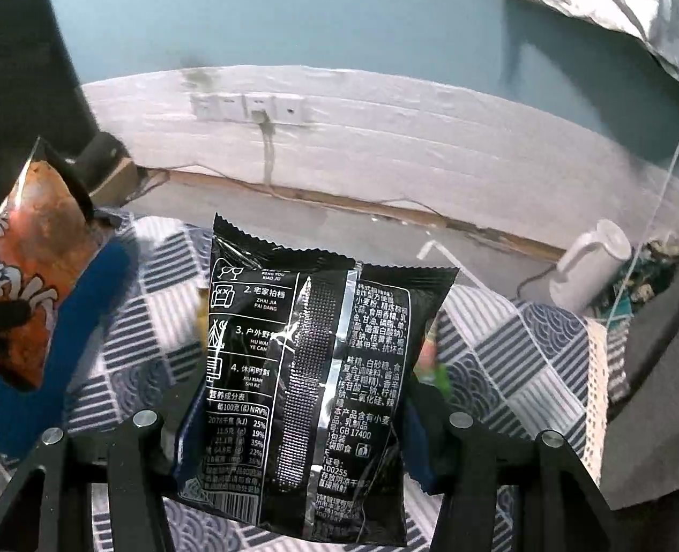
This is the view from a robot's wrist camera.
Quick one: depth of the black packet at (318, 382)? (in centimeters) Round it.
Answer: Depth: 9 cm.
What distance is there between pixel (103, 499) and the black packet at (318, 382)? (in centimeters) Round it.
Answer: I'd say 32 cm.
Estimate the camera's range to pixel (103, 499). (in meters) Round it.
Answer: Its depth is about 0.21 m.
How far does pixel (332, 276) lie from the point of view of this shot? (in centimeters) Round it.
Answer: 10 cm, roughly.
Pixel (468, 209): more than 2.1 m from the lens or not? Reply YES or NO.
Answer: NO.
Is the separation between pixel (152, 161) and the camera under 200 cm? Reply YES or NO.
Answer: YES.
